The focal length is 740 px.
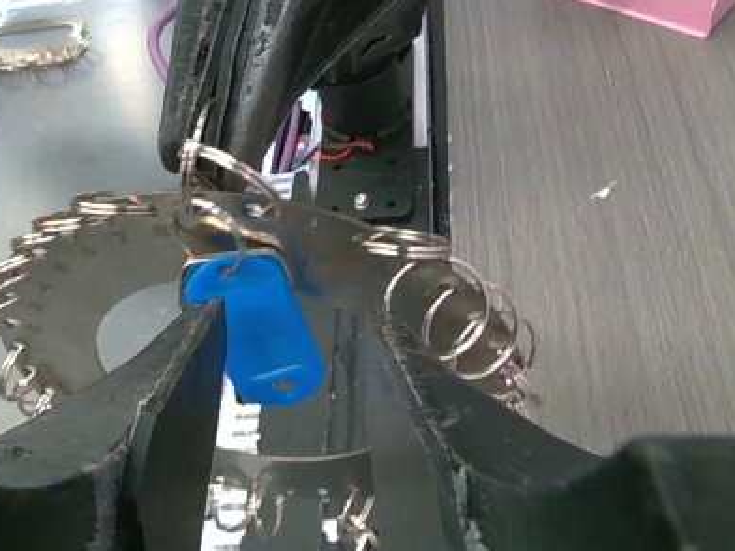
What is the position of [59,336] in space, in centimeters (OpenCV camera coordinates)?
(-7.5, 1.5, 17.4)

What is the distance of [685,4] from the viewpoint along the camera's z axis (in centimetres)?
54.3

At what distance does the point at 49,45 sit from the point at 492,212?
49.3 cm

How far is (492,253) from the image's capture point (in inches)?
18.92

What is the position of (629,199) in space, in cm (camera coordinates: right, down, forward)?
(16.7, -4.9, 48.5)

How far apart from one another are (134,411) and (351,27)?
0.112 meters

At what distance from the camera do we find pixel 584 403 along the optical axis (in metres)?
0.415

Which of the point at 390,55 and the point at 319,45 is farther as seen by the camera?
the point at 390,55

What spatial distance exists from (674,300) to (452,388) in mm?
377

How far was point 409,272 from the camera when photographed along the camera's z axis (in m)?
0.152

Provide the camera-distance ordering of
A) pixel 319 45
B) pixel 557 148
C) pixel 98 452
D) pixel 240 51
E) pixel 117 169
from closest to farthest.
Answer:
pixel 98 452 → pixel 240 51 → pixel 319 45 → pixel 557 148 → pixel 117 169

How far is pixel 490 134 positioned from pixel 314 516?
29.5cm

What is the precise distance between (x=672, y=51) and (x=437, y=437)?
21.58 inches

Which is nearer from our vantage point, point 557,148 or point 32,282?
point 32,282

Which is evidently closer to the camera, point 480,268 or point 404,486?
point 404,486

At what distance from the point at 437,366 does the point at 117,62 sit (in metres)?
0.658

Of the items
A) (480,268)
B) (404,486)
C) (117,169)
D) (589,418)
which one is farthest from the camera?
(117,169)

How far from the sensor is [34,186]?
0.600 meters

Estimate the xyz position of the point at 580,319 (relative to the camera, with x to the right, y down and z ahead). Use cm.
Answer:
(12.4, 2.5, 44.4)

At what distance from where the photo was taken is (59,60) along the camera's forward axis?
2.268ft

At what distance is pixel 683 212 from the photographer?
1.548ft

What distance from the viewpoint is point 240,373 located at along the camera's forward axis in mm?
165

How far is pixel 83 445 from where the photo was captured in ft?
0.251
